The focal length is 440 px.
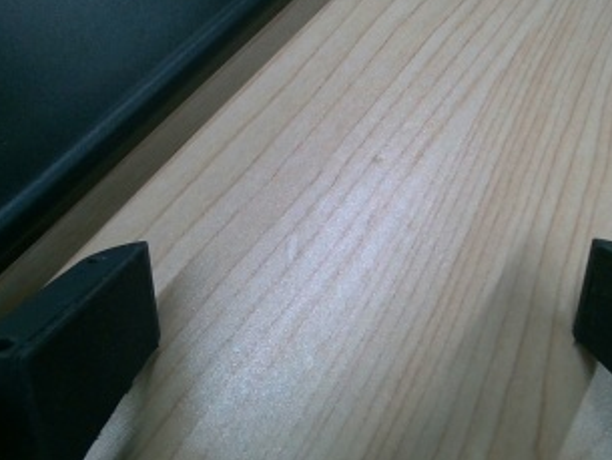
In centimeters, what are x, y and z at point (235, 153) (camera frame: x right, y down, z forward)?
(-2.0, -2.2, 12.6)

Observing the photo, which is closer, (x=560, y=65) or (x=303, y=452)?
(x=303, y=452)

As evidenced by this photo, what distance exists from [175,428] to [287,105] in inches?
3.65

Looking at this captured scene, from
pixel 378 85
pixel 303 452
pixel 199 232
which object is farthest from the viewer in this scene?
pixel 378 85

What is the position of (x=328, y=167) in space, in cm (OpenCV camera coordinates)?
(0.6, -1.8, 12.3)

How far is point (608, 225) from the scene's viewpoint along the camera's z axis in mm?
112

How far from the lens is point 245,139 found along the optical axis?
0.128 metres

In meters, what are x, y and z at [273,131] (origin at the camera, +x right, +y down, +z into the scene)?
(-0.009, -0.029, 0.129)

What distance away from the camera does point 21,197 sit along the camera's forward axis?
11.1 cm

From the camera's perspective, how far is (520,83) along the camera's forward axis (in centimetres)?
13.5

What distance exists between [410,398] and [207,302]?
0.171 feet

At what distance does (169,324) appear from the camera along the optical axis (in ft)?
0.344

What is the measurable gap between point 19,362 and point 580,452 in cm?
10.4

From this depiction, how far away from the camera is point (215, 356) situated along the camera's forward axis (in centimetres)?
10.1

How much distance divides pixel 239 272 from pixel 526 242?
74 millimetres

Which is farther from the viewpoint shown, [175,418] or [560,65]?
[560,65]

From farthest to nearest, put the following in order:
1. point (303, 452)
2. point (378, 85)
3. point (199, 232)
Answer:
point (378, 85)
point (199, 232)
point (303, 452)

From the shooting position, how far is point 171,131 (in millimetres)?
131

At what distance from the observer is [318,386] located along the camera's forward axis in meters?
0.097

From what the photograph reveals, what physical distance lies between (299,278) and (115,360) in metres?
0.048

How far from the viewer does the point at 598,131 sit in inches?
4.95

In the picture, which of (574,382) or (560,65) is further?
(560,65)

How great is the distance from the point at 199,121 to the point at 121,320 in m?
0.075
